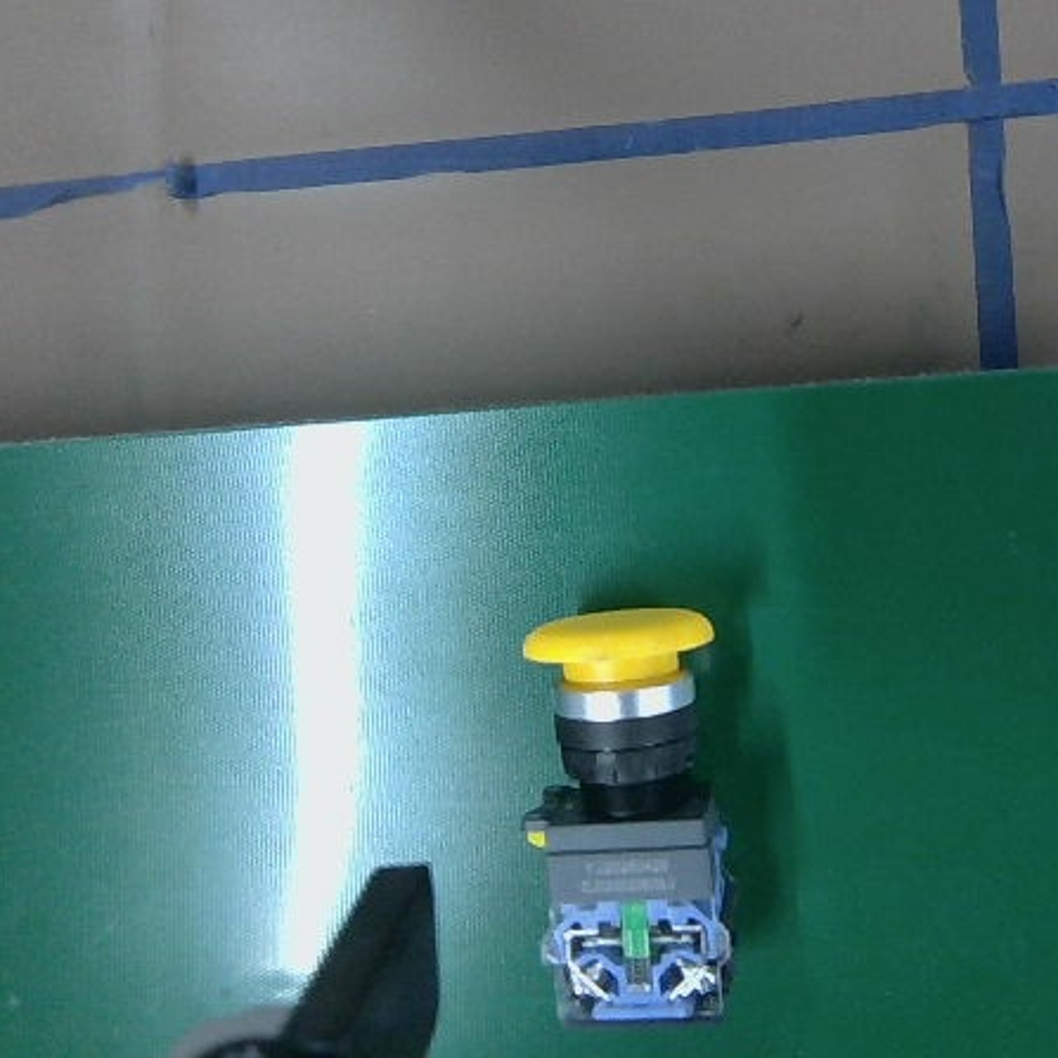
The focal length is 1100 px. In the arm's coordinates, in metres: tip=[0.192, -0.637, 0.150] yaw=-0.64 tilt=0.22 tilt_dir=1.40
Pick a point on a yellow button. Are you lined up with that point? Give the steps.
Yellow button: at (607, 649)
Where the gripper would land: (776, 785)
Error right in the image ≈ -0.032 m
Error up in the image ≈ 0.033 m
Image right, in the arm's axes = (cos(yaw), sin(yaw)) = (cos(-0.64), sin(-0.64)) = (0.802, -0.597)
Image up, in the arm's axes = (-sin(yaw), cos(yaw)) = (0.597, 0.802)
Move = error right × image right + error up × image up = -0.032 × (0.802, -0.597) + 0.033 × (0.597, 0.802) = (-0.006, 0.046) m
Target = tip + move = (0.192, -0.637) + (-0.006, 0.046) = (0.186, -0.591) m
Length of the move = √((-0.006)² + 0.046²) = 0.046 m
Lined up (within 0.02 m)? 0.046 ≥ 0.02, so no
